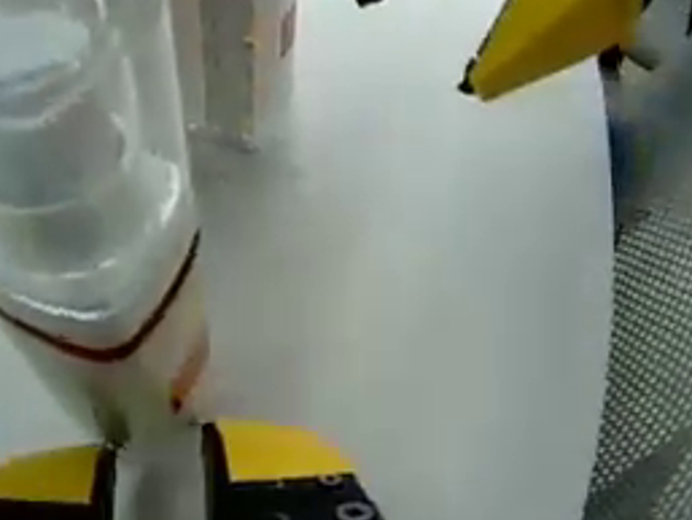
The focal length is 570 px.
Input: Of the surface at (308, 292) and the surface at (235, 402), which is a longer way from the camera?
Output: The surface at (308, 292)
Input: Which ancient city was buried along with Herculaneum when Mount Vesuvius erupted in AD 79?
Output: Pompeii
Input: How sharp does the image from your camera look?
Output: Somewhat blurry and soft
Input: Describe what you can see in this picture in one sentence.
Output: A clear plastic container with a dark red line around it stands at the left near yellow and black gripper fingers, over a white surface with a grey mesh material to the right.
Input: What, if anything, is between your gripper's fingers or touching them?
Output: Apparently a clear plastic container
Input: How much extra depth does the surface at (469, 389) have over the surface at (472, 79)? No need to be exact. Don't use digits.
Output: Forty-six millimetres
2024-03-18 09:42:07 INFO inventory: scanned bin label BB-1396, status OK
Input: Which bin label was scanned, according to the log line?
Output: The scanned bin label was BB-1396.
